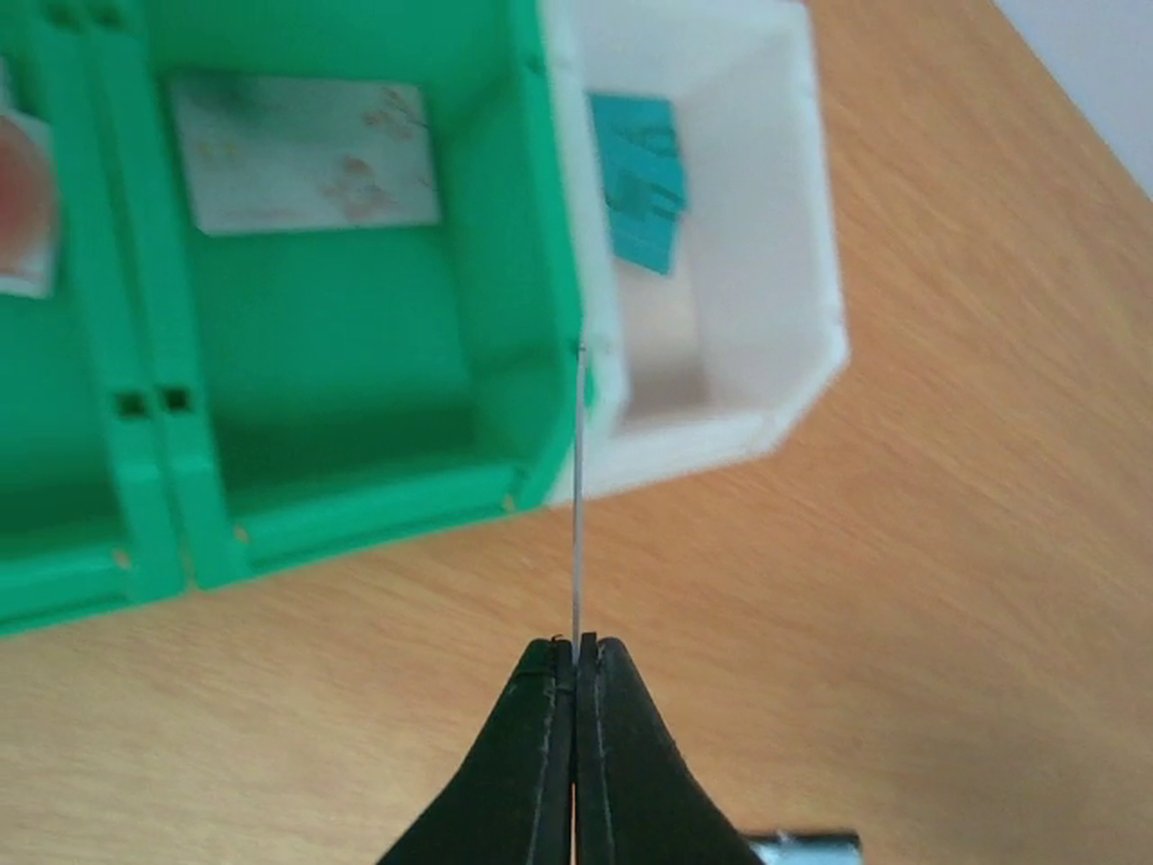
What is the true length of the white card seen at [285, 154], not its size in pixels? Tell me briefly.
8.6cm.

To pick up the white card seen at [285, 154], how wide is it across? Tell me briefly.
It's about 5.4cm across.

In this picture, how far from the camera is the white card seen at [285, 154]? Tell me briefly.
24.9cm.

